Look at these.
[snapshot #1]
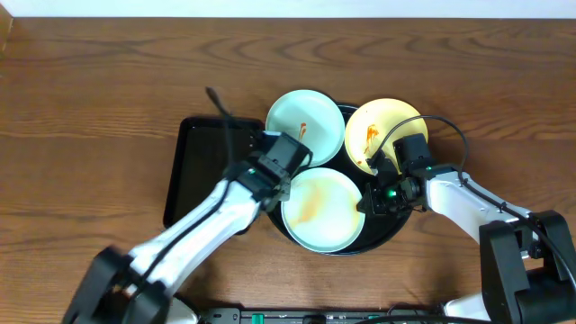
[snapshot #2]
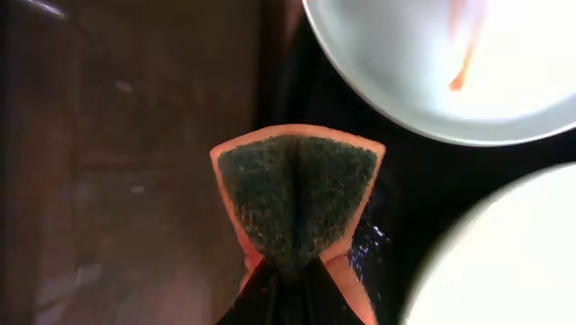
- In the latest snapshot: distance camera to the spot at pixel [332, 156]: 78mm
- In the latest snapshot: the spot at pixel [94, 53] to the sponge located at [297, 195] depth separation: 88mm
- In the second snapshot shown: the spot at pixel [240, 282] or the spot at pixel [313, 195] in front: the spot at pixel [313, 195]
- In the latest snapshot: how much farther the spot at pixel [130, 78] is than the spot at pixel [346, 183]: 86mm
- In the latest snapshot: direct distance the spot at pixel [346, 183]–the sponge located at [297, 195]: 13mm
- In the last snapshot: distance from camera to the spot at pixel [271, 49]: 154mm
